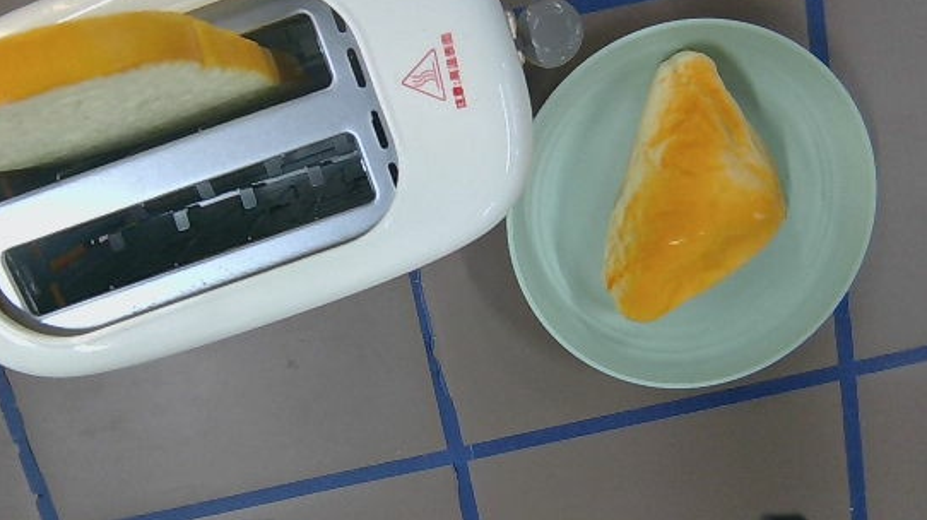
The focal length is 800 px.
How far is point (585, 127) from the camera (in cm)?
42.5
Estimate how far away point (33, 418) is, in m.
0.456
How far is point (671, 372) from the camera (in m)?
0.448
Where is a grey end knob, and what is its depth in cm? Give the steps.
Location: (553, 29)
Endpoints: (539, 0), (561, 65)
Span in pixels = sqrt((561 - 539)**2 + (65 - 0)**2) = 69 px
Actual span ~ 2.4 cm
Depth = focal length * actual span / span in pixels = 800 * 2.4 / 69 = 27.8 cm
